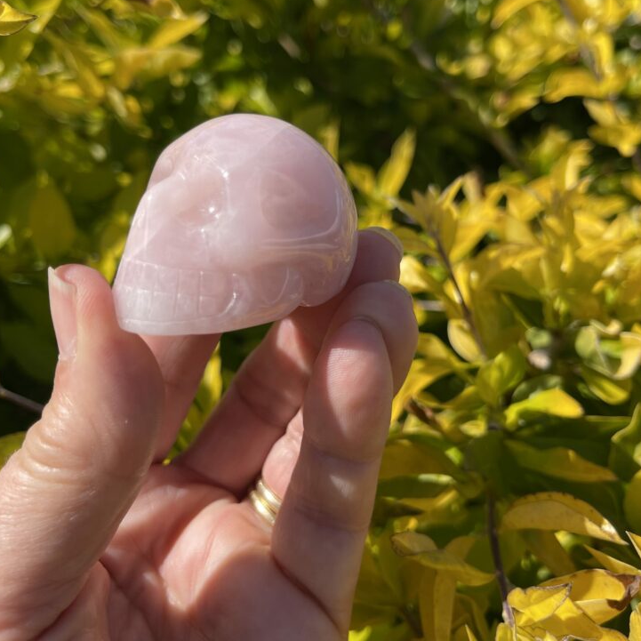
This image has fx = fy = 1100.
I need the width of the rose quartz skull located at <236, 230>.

around 0.037 m

